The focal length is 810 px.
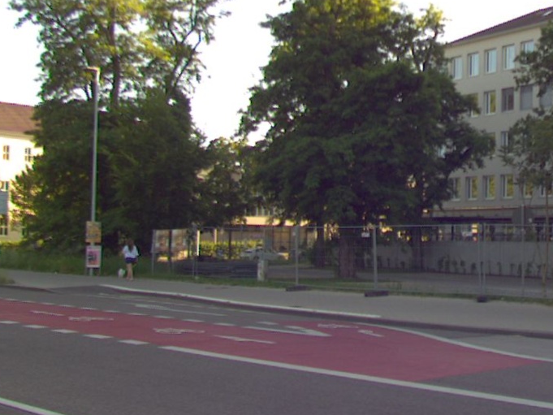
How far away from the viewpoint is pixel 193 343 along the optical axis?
41.2 feet

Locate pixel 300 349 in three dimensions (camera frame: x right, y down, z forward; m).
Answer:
(0.37, 2.01, 11.77)

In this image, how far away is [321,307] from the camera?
2101 centimetres

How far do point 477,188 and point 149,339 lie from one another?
5187 centimetres

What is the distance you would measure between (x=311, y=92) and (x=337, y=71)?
2390mm

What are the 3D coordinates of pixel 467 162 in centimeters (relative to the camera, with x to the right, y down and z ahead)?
(1239, -287, 5135)

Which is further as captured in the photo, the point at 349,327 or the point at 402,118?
the point at 402,118

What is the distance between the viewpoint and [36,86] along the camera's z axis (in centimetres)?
4648

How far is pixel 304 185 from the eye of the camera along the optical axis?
3432 cm

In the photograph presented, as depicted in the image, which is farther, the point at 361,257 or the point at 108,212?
the point at 108,212

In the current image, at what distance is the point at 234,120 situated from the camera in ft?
197

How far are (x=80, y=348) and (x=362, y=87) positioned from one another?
24.5 m

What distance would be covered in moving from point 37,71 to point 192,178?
15674 millimetres

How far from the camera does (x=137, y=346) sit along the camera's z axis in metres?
12.0

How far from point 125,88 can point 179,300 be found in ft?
83.3

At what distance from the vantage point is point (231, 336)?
13828 mm

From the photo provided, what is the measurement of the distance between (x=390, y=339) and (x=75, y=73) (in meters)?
33.7

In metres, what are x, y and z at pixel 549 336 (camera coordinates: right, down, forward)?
(4.91, 2.26, 14.06)

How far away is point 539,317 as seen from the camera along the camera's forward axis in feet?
56.1

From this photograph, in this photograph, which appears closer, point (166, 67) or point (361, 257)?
point (361, 257)

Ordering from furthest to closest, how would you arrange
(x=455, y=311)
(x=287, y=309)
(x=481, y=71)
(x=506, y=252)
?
(x=481, y=71) > (x=506, y=252) > (x=287, y=309) > (x=455, y=311)

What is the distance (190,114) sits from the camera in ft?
174

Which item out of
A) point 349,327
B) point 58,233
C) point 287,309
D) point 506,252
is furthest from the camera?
point 506,252
